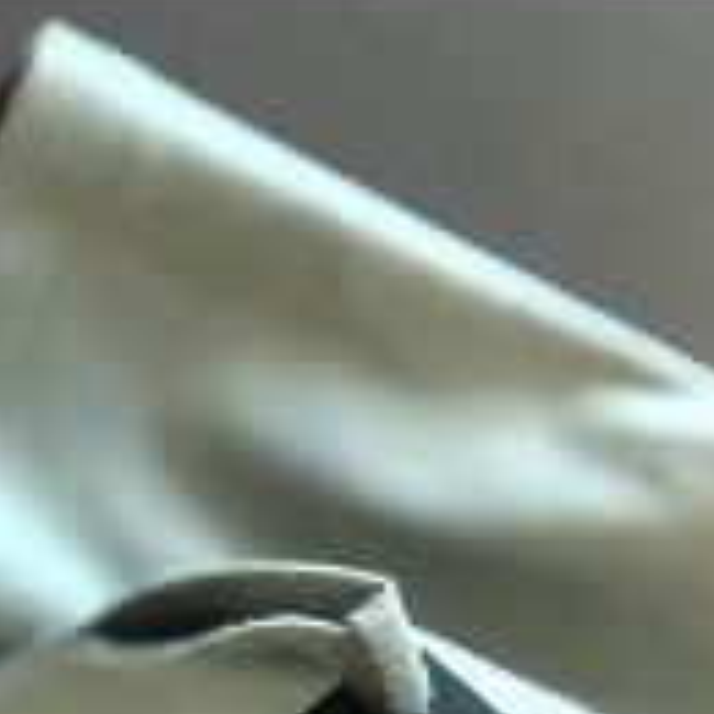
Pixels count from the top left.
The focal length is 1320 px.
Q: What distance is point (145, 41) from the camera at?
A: 274 millimeters.
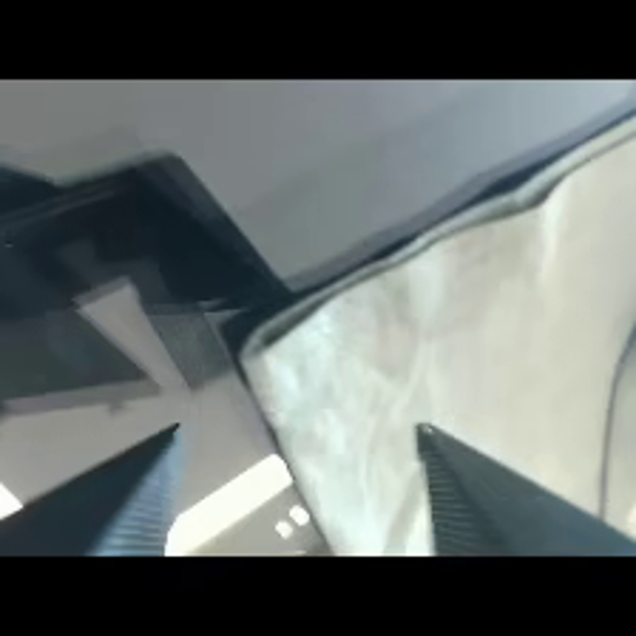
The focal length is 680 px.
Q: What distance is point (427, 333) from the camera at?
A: 208 millimeters.
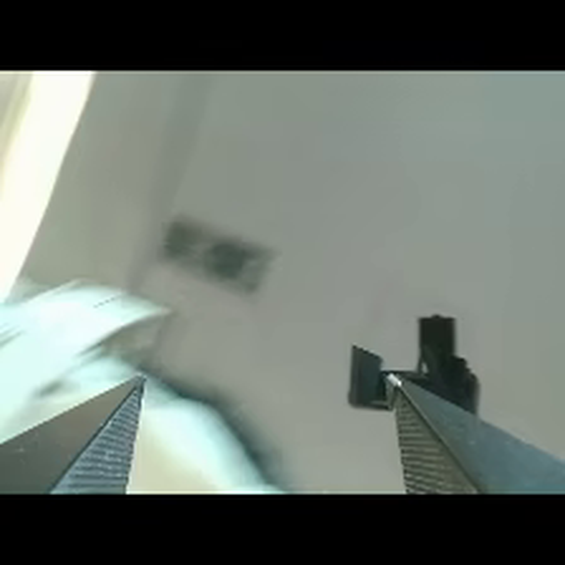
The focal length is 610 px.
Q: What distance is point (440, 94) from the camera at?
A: 375 millimeters.
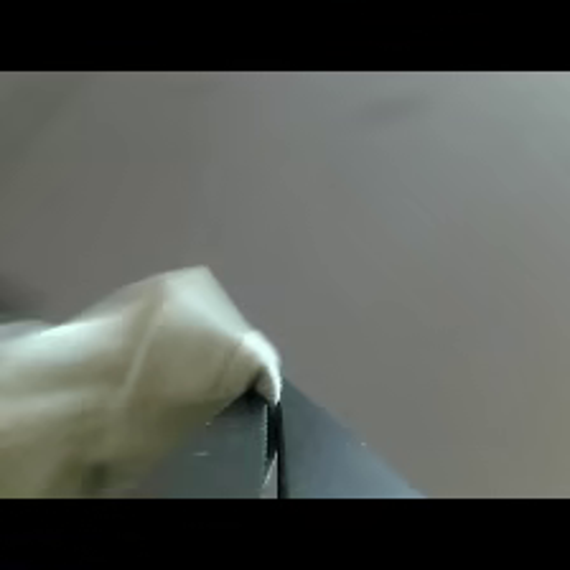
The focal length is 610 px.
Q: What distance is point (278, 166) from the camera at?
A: 408 millimeters.
